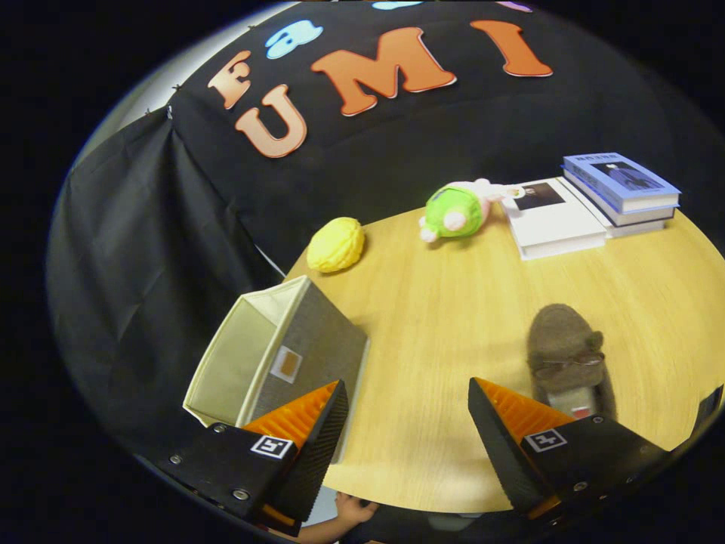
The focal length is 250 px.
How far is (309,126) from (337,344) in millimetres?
766

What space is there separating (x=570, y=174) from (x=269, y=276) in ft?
4.00

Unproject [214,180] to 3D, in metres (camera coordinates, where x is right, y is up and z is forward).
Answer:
(-0.696, 0.473, 0.915)

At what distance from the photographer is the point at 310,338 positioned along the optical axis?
11.38 inches

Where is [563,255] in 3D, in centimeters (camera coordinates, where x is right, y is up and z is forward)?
(32.3, 3.7, 30.7)

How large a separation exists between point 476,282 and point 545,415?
0.33 metres

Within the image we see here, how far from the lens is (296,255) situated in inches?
44.55

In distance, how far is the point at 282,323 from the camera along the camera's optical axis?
0.26 metres

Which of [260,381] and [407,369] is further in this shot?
[407,369]

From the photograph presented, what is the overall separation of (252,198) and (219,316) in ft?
1.90

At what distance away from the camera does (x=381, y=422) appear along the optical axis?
267 millimetres

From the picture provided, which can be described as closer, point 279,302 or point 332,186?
point 279,302

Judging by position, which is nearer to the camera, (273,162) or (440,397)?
(440,397)

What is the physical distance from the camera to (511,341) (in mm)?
259

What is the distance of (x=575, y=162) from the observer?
1.074 feet

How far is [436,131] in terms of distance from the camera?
58.4 cm

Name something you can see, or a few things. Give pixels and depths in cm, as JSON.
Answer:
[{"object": "brown fuzzy shoe", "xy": [564, 347], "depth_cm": 16.3}]

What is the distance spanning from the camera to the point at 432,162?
660 mm
